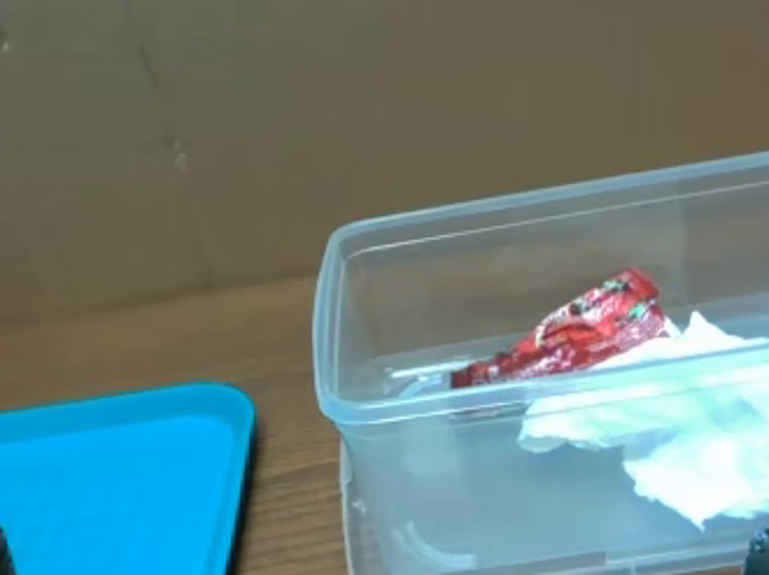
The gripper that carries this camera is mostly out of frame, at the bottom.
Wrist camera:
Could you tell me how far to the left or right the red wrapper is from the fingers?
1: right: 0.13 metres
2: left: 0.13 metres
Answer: 1
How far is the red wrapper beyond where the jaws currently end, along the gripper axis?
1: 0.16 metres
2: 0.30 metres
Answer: 2
